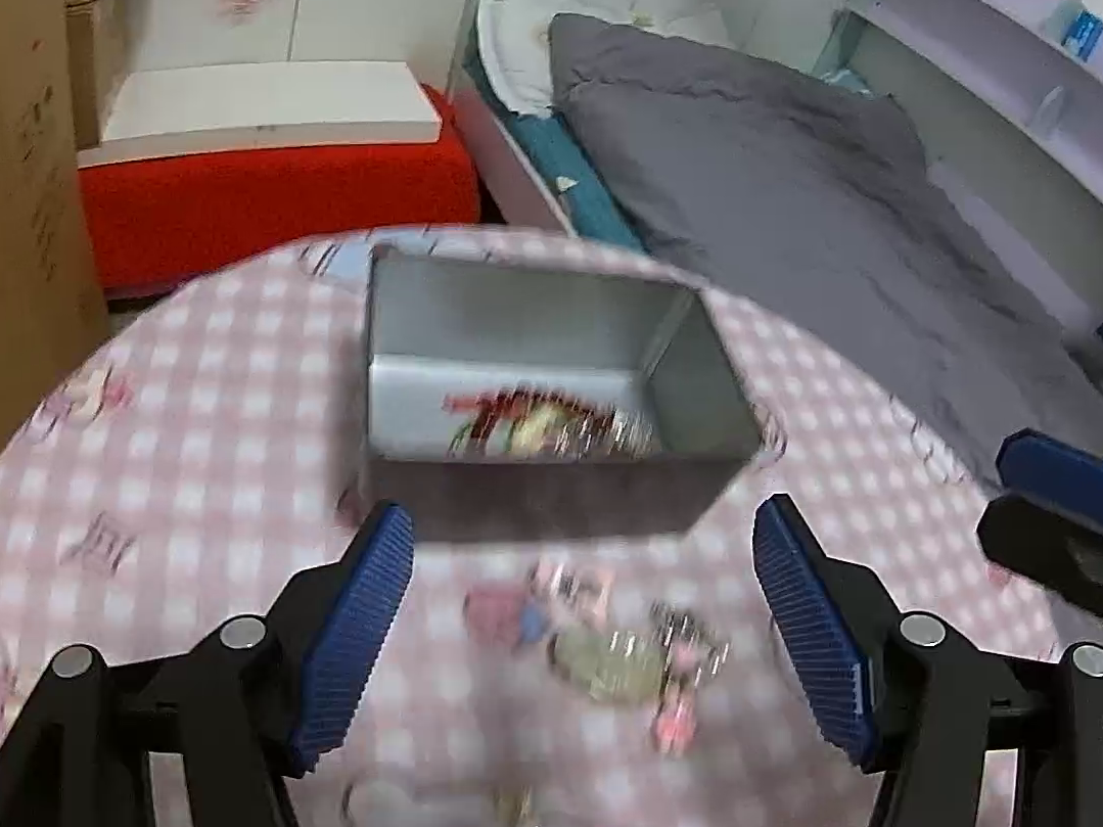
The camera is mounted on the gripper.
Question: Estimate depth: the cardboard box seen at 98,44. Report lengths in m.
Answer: 0.679 metres

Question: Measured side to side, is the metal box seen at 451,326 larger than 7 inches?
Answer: Nope

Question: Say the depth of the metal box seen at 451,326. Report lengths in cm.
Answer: 27.0 centimetres

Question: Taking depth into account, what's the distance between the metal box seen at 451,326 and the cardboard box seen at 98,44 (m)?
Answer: 0.924 metres

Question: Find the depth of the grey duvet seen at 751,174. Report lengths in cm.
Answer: 105.4 centimetres

